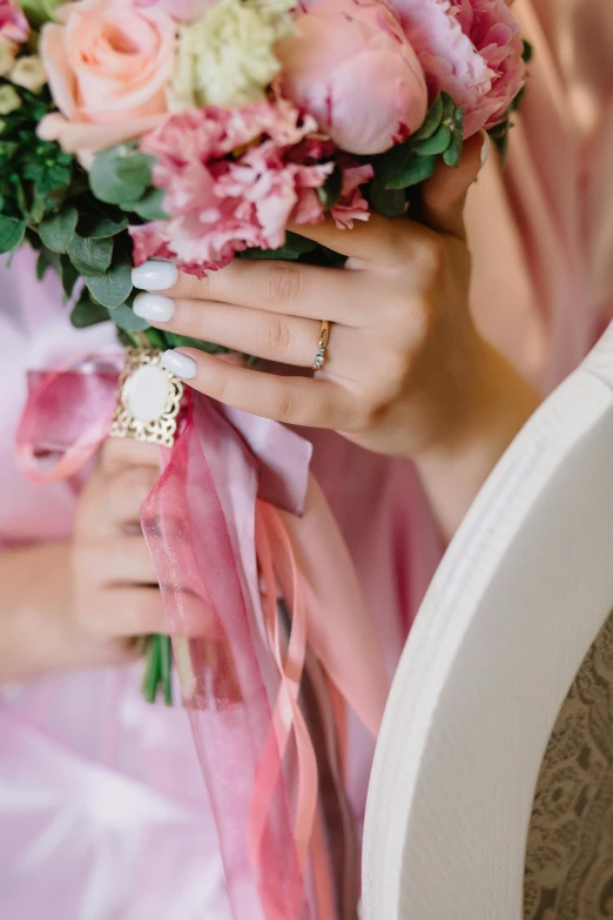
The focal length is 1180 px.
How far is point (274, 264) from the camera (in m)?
0.49
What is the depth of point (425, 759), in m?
0.44
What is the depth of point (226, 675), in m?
0.57
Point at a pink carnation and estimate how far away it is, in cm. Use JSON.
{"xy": [227, 183], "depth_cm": 39.4}
